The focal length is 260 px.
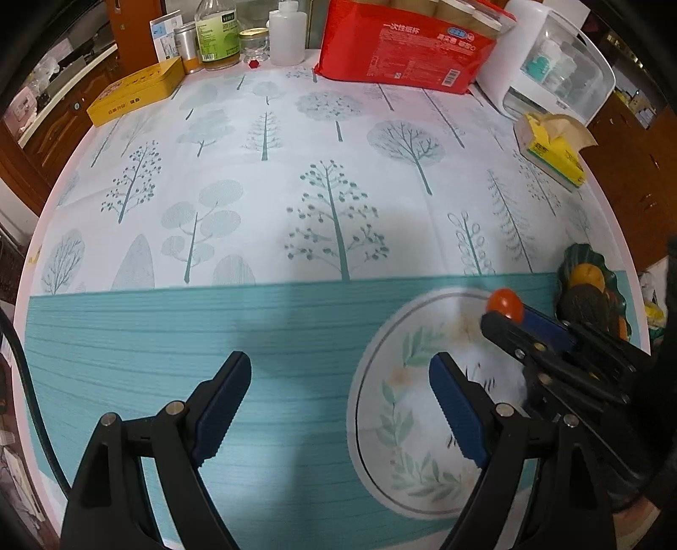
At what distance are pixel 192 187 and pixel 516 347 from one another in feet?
0.94

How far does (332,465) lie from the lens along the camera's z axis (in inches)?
5.93

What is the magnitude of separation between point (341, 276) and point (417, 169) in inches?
6.02

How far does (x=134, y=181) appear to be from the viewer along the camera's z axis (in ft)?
0.69

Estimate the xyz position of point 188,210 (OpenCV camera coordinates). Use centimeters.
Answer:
(-13.5, -7.0, 20.3)

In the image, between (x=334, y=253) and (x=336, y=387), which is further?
(x=334, y=253)

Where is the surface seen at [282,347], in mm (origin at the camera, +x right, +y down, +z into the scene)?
(-38, 43, 175)

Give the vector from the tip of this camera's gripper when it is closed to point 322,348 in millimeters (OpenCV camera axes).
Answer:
(-10, 8, 48)

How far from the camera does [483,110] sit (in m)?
0.34

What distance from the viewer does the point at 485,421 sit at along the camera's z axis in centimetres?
6.5

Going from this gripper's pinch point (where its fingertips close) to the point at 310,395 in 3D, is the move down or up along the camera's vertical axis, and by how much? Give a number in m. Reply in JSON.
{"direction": "down", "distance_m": 0.040}

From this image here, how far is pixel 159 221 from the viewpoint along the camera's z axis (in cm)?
19.6

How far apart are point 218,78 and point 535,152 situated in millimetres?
529

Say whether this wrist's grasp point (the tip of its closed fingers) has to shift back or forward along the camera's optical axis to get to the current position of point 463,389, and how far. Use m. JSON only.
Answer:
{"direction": "back", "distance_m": 0.048}

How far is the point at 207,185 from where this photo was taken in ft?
0.70

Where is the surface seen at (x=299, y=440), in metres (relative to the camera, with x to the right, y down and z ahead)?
(-0.026, 0.105, 0.155)

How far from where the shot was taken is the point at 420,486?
5.85 inches

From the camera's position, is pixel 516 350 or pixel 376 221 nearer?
pixel 516 350

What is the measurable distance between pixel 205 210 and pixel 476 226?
261 mm

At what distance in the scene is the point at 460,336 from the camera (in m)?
0.19

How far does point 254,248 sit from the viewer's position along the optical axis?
0.648ft

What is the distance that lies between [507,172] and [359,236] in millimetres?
253

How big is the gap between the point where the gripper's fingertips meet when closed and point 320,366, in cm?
4.9

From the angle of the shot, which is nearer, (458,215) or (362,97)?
(458,215)

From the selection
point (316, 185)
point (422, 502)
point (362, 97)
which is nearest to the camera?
point (422, 502)

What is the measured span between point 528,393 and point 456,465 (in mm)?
96

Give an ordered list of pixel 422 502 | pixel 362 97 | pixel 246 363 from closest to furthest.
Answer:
pixel 246 363, pixel 422 502, pixel 362 97
